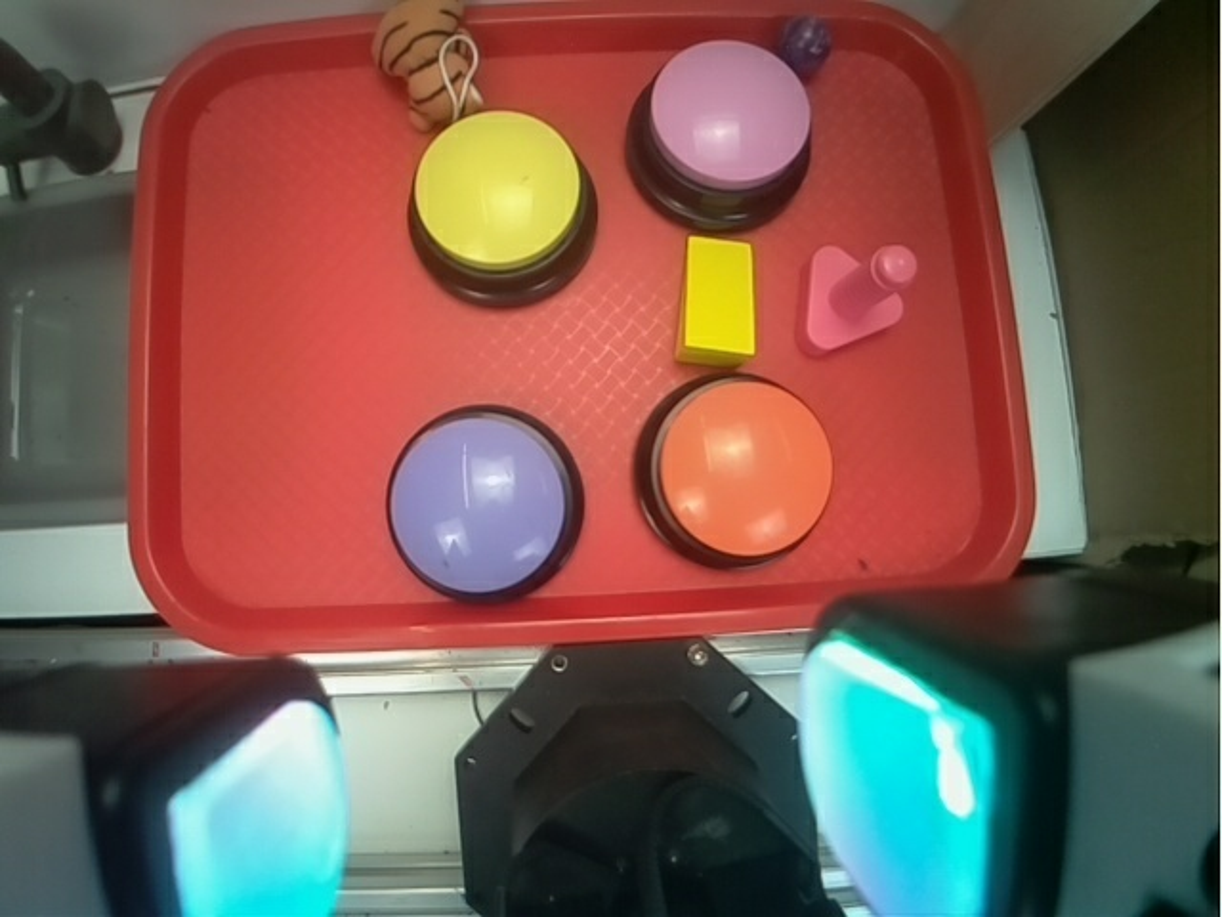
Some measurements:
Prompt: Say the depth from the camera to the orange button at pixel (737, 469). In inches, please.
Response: Around 9.9 inches.

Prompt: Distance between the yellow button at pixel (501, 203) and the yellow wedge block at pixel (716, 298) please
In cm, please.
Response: 9.9 centimetres or so.

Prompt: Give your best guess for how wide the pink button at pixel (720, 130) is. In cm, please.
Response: Looks like 7.1 centimetres.

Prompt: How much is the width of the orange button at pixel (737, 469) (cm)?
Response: About 7.4 centimetres across.

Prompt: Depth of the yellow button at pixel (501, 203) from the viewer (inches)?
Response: Close to 10.0 inches.

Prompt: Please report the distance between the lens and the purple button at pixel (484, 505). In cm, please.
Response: 24.6 centimetres, roughly.

